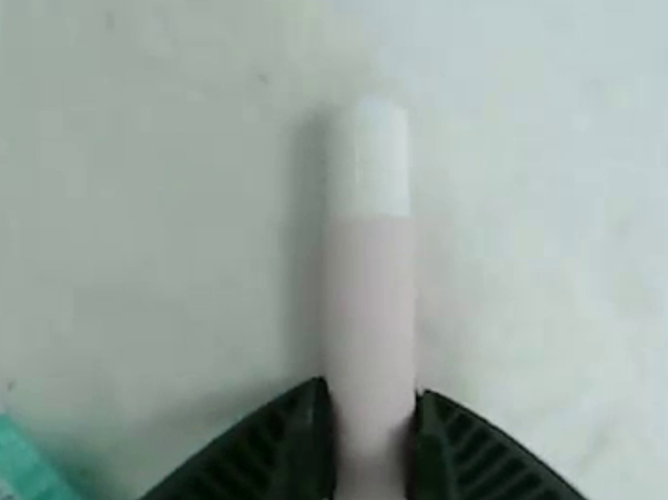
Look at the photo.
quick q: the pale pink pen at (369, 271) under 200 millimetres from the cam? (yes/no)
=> yes
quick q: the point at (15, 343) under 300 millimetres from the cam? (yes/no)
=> yes
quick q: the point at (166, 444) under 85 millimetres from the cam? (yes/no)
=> no
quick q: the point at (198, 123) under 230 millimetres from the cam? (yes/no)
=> yes
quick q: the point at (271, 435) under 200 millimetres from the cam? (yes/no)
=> yes
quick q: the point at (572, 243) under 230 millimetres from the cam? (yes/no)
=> yes
